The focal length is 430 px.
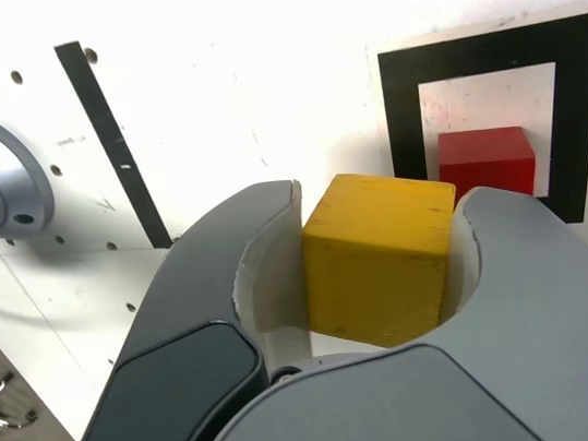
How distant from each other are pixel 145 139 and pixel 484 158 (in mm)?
204

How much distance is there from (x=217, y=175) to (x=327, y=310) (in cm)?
17.6

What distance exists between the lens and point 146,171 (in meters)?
0.293

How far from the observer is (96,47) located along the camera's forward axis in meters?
0.253

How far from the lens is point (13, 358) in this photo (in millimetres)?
497

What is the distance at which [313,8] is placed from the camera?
0.209 m

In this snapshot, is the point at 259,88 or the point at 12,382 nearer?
the point at 259,88

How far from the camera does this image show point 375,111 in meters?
0.228

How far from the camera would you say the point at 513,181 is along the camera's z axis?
18.6 cm

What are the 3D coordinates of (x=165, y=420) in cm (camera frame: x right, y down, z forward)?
(-1.8, 2.9, 6.1)

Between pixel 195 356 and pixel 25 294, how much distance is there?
428mm

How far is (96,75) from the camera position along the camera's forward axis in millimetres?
264

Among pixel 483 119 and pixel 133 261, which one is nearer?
pixel 483 119

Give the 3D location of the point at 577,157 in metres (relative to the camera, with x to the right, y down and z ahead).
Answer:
(0.144, -0.032, 0.212)

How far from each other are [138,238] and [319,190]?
15.5 cm

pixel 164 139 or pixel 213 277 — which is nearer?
pixel 213 277

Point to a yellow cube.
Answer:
(376, 258)

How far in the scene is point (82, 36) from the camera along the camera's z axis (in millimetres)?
252
